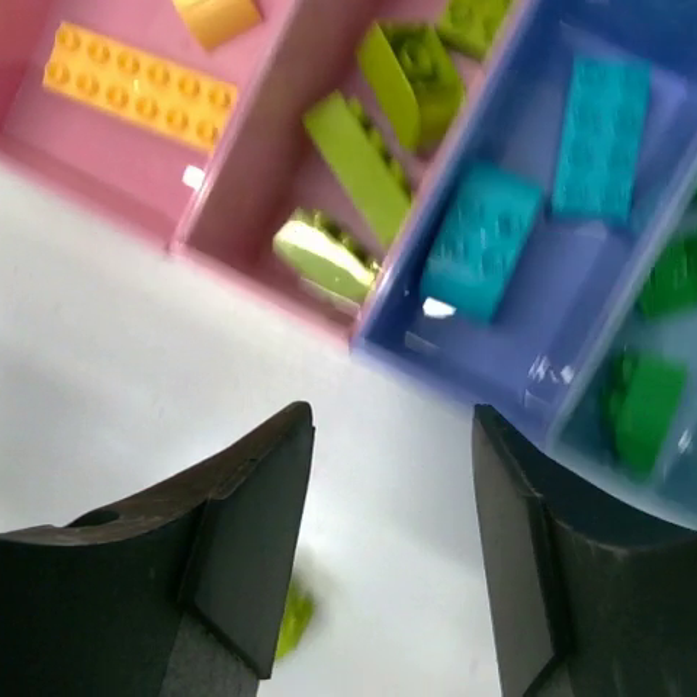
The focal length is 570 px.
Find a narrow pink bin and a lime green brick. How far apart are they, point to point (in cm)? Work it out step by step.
Narrow pink bin: pixel (217, 209), depth ≈ 21.5 cm
Lime green brick: pixel (349, 144), depth ≈ 23.4 cm
Difference across the image ≈ 5.7 cm
Depth difference = 23.4 - 21.5 = 1.9 cm
Distance = √(difference across the image² + depth difference²) = √(5.7² + 1.9²) = 6.0 cm
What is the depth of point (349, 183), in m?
0.234
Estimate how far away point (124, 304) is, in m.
0.284
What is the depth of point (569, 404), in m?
0.193
